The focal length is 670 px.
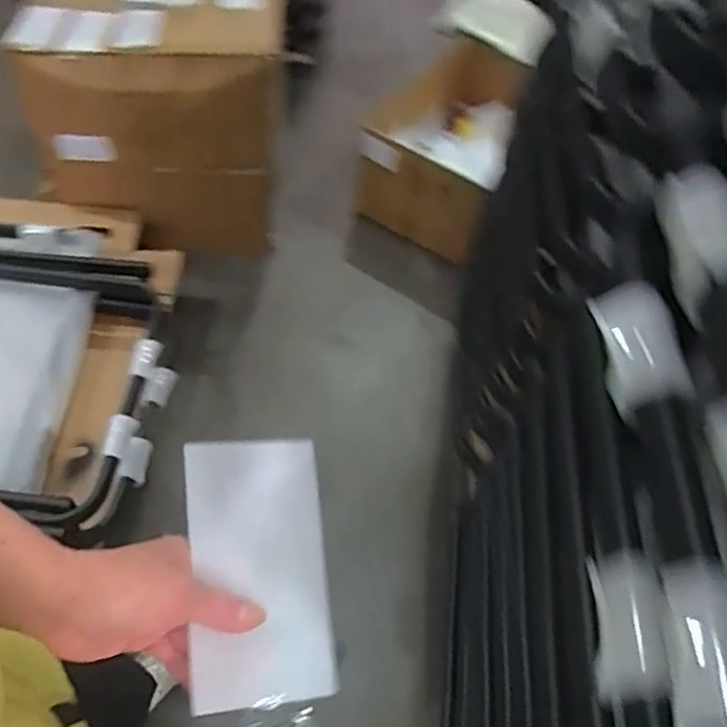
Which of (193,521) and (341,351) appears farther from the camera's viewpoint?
(341,351)

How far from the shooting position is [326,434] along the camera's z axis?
1.535 meters

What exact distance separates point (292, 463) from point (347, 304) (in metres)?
1.415

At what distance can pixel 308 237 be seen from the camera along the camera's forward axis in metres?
1.862

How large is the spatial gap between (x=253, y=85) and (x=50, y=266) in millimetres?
598

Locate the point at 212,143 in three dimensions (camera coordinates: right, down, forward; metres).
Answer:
(-0.362, -0.516, 1.586)

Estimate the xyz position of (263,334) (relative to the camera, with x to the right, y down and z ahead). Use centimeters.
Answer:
(-26.6, -7.3, 172.3)

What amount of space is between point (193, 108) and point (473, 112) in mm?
931

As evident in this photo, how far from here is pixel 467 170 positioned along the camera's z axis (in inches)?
66.78

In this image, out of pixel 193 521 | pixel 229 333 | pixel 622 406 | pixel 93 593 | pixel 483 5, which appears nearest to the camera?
pixel 93 593

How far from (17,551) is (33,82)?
56.70 inches

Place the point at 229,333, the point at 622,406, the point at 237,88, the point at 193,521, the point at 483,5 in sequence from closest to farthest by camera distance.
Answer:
1. the point at 193,521
2. the point at 622,406
3. the point at 237,88
4. the point at 229,333
5. the point at 483,5

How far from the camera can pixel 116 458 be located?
1.145 meters

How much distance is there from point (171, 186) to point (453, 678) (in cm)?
128.1

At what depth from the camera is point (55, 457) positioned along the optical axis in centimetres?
125.7

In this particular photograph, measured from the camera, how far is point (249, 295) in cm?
177.8

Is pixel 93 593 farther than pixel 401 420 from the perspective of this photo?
No

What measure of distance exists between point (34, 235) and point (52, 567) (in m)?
1.488

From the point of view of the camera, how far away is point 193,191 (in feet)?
5.533

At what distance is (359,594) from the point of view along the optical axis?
4.144ft

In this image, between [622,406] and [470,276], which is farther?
[470,276]

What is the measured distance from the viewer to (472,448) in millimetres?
1252

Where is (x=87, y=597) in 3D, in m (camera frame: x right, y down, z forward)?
(-0.134, 0.114, 0.305)
